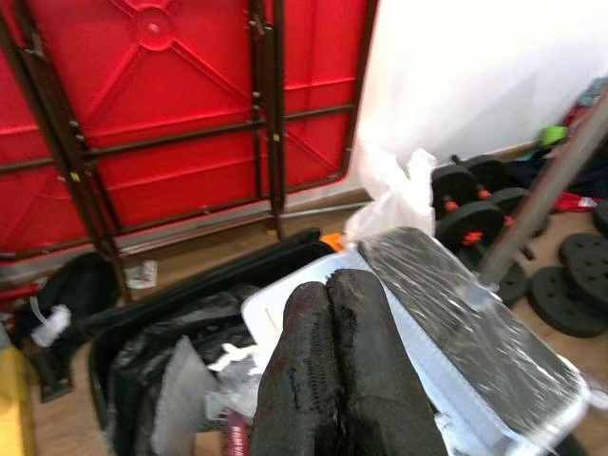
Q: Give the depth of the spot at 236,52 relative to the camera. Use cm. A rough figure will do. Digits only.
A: 73
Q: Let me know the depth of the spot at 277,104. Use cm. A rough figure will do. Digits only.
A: 78
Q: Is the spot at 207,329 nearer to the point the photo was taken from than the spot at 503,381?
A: No
